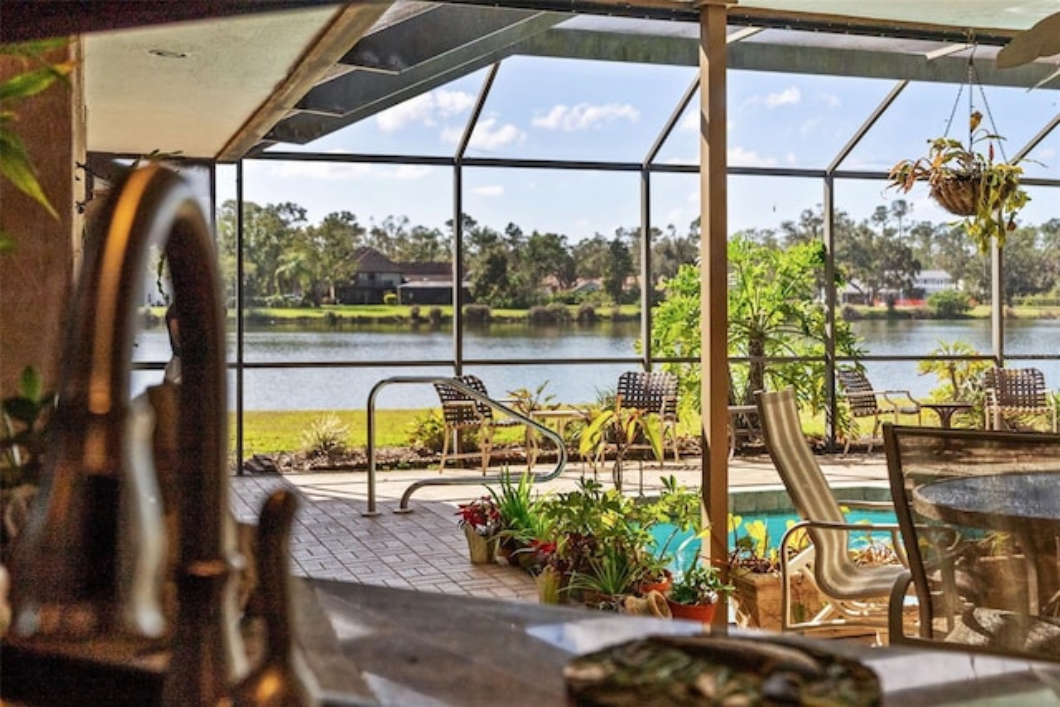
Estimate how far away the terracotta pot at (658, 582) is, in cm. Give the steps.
Endpoints: (642, 583), (672, 582)
Physical size ≈ 11.0 cm
Apparent size = √((672 − 642)² + (583 − 582)²) = 30 px
Focal length ≈ 1080 px
Depth = focal length × physical size ÷ apparent size = 1080 × 11.0 ÷ 30 = 396.0 cm
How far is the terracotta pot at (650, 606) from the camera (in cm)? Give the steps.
Endpoints: (622, 603), (669, 605)
Physical size ≈ 16.1 cm
Apparent size = √((669 − 622)² + (605 − 603)²) = 47 px
Depth = focal length × physical size ÷ apparent size = 1080 × 16.1 ÷ 47 = 370.0 cm
